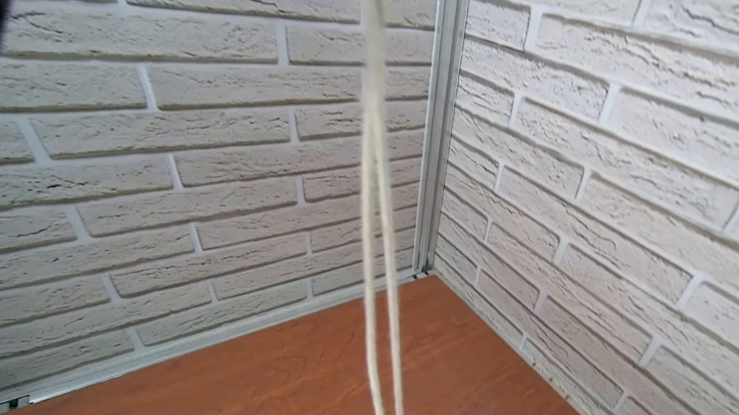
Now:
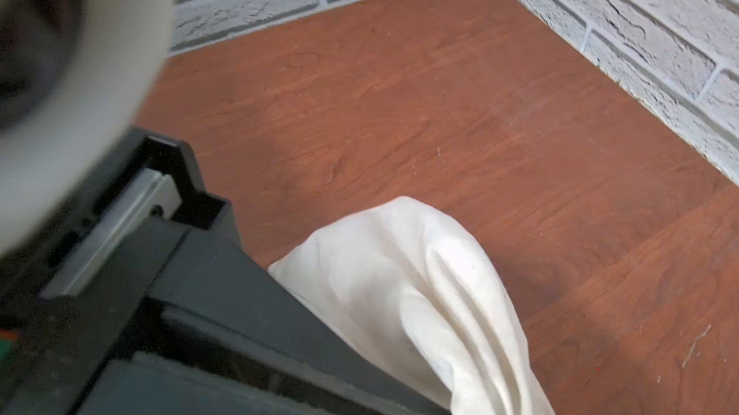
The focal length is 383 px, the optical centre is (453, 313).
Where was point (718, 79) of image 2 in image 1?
[626, 401]
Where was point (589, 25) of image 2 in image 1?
[524, 334]
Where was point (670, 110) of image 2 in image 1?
[594, 411]
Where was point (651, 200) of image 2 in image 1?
out of view
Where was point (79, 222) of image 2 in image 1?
moved
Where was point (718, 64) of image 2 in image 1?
[625, 391]
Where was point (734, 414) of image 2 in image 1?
out of view
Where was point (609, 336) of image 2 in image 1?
out of view
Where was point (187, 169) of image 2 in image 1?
moved
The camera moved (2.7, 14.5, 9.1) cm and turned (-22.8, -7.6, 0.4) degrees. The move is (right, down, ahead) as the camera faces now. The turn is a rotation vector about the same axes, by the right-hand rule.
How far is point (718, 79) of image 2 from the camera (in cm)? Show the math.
In image 1: (626, 401)
Lens distortion: small, but non-square pixels can throw off triangulation
Depth by eye ≈ 42.2 cm
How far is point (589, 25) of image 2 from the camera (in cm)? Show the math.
In image 1: (524, 334)
Lens distortion: small, but non-square pixels can throw off triangulation
Depth by eye ≈ 52.1 cm
